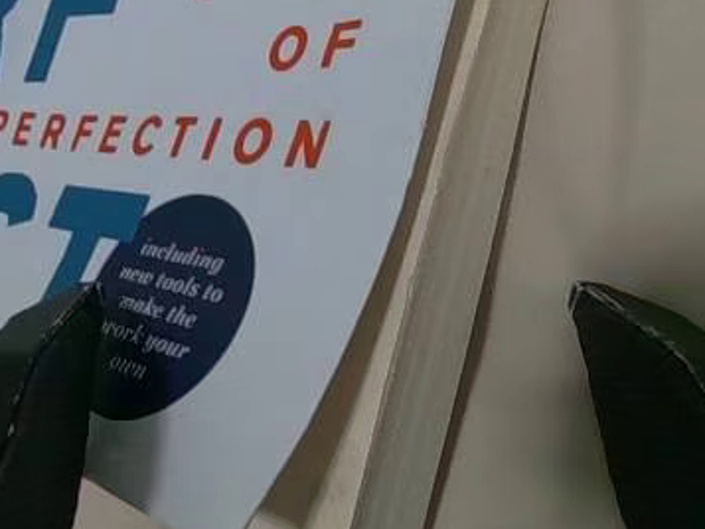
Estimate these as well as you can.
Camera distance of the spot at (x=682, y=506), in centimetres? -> 8.5 cm or so.
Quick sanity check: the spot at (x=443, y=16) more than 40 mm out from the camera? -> yes
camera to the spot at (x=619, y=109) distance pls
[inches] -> It's about 4.4 in away.
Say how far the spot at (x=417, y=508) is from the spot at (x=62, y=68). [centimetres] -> I'd say 9.9 cm.
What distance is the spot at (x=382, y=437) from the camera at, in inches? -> Close to 3.8 in.
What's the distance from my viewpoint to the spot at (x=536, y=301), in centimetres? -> Estimated at 11.4 cm.
